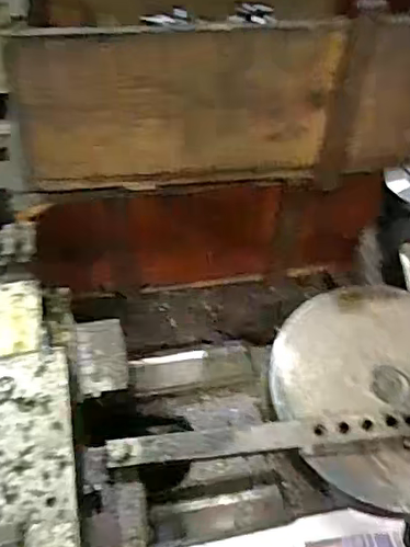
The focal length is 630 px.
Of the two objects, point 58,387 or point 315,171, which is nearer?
point 58,387

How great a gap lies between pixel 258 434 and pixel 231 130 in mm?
256

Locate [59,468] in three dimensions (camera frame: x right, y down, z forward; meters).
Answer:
(-0.090, 0.121, 0.394)

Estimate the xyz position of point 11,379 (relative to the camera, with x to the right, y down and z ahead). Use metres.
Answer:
(-0.128, 0.071, 0.424)

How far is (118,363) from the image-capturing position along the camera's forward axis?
50.6cm

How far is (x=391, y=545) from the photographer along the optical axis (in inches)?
20.93

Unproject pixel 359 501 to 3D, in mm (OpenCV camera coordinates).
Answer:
(111, 164, 449)

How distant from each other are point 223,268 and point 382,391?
0.26 metres

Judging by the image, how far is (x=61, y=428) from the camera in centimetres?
40.8

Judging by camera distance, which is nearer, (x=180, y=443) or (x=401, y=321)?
(x=180, y=443)

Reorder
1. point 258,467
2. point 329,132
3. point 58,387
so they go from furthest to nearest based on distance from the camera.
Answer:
point 329,132
point 258,467
point 58,387

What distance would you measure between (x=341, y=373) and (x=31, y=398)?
23.6 cm

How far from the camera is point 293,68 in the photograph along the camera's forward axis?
1.653ft

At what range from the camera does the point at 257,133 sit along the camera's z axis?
549 millimetres

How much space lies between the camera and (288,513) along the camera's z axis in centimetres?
46.5

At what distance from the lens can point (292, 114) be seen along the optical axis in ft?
1.75

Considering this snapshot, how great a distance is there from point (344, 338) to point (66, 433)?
23.6 centimetres

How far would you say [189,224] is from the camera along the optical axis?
662 millimetres

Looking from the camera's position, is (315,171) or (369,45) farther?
(315,171)

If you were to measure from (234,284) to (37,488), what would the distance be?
37.2 centimetres

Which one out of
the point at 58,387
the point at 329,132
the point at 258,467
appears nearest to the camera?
the point at 58,387

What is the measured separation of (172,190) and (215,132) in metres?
0.08

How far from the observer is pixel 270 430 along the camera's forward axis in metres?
0.46
